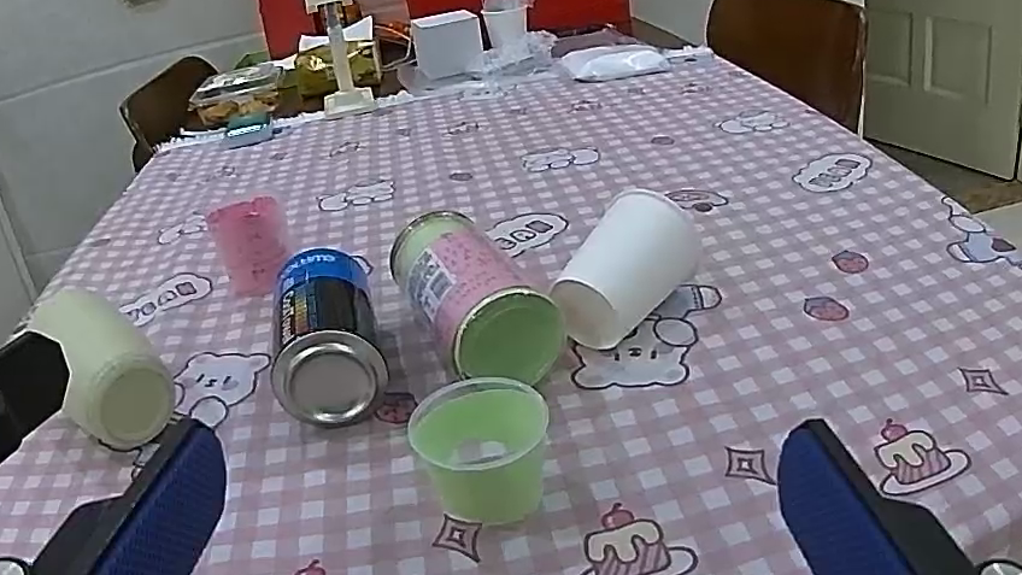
* **the white paper cup at (645, 247) real width:** 0.06 metres
* **front-most of the white paper cup at (645, 247), the pink cup at (250, 236):** the white paper cup
* **Euclidean the pink cup at (250, 236)–the white paper cup at (645, 247):** 0.30 metres
